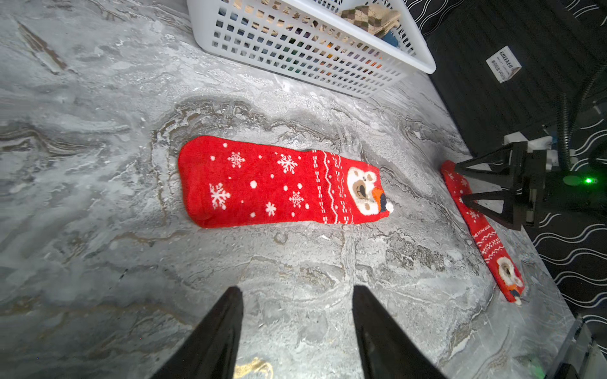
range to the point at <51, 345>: 0.115 meters.
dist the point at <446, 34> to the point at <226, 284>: 0.733 meters.
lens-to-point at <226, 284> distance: 0.166 meters.
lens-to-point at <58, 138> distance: 0.151 meters.
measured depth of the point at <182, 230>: 0.166 meters.
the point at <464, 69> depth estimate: 0.522 meters.
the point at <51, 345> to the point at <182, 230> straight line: 0.082 meters.
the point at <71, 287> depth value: 0.126 meters.
